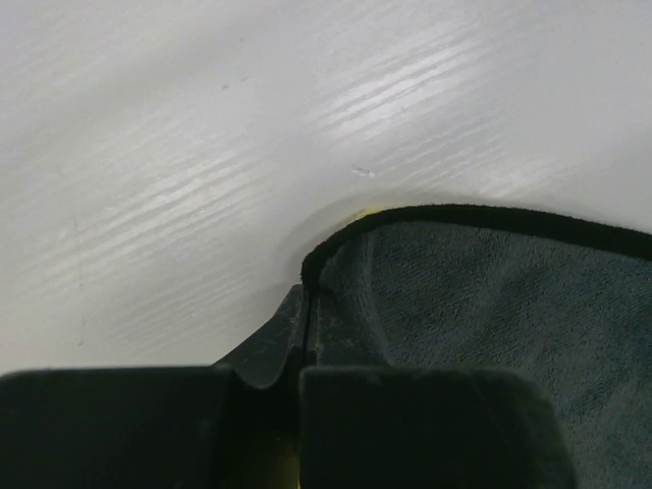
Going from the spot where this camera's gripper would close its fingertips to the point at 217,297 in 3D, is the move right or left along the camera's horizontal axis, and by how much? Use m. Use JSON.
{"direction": "left", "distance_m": 0.036}

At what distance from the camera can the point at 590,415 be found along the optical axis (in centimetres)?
17.8

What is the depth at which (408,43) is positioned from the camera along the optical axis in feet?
0.446

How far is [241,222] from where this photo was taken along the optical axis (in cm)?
14.5

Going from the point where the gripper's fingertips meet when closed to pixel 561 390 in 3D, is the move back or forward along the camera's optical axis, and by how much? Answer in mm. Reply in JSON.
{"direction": "forward", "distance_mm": 24}

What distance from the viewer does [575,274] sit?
16.3 centimetres

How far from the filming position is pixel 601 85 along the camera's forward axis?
145 millimetres

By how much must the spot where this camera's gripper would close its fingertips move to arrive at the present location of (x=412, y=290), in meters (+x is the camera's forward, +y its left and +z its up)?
(0.009, -0.039, 0.000)

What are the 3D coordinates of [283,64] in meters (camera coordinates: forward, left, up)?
(0.134, 0.015, 0.063)

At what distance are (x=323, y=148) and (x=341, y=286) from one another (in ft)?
0.171

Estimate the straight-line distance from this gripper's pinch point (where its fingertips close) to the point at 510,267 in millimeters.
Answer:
80

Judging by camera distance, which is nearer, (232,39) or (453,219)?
(232,39)

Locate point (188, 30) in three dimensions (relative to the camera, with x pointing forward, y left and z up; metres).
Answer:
(0.129, 0.046, 0.072)

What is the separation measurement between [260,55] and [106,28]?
0.049 metres

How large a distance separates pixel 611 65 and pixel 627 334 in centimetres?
11.0

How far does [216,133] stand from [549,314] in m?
0.150

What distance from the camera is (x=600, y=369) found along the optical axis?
0.173 metres

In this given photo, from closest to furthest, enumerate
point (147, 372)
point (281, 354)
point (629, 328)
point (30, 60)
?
point (147, 372) < point (281, 354) < point (30, 60) < point (629, 328)

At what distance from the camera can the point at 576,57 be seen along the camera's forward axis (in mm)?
142

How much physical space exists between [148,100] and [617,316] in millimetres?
203

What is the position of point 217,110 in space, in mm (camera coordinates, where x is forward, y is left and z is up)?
(135, 38, 48)

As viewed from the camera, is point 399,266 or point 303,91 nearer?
point 303,91

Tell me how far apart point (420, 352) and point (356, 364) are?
0.094m

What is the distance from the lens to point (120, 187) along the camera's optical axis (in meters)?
0.139

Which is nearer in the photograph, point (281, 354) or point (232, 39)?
point (281, 354)

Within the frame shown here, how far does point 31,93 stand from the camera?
129 millimetres

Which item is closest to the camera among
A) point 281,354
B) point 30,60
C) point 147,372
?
point 147,372
